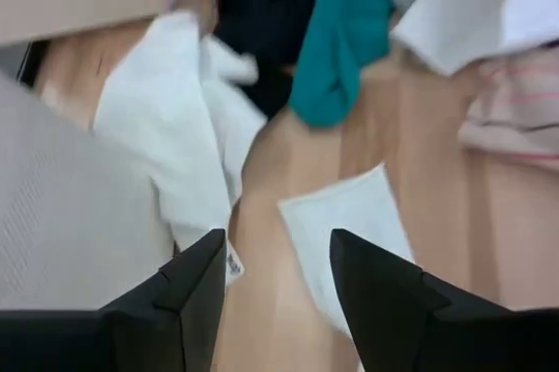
**Which side of the frame, right or left, holds the large white garment seen at (174, 112)?**
left

**Turn this photo upside down. Is the teal sock seen at (347, 41) then to the right or left of the gripper?**
left

